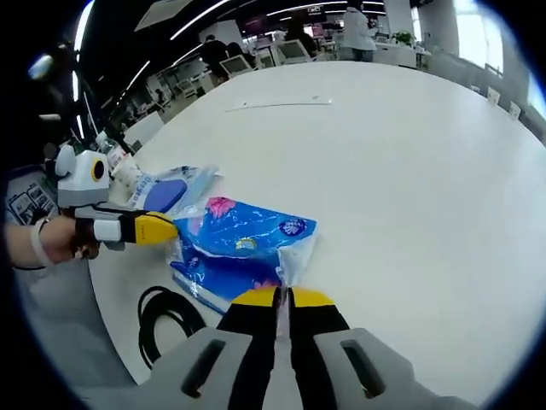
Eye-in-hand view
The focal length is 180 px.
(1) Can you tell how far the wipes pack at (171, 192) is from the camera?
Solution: roughly 25 cm
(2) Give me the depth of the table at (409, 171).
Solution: roughly 17 cm
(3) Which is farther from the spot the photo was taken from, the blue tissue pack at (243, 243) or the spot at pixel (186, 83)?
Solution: the spot at pixel (186, 83)
